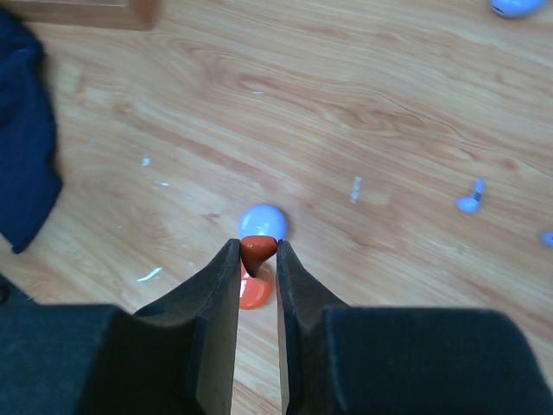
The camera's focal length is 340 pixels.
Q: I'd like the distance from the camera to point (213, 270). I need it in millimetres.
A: 107 millimetres
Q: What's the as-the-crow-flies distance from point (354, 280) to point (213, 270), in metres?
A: 0.24 metres
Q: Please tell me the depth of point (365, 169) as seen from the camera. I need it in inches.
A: 13 inches
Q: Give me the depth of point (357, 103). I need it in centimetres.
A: 35 centimetres
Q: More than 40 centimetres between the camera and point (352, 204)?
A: Nope
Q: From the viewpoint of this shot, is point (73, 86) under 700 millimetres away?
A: Yep
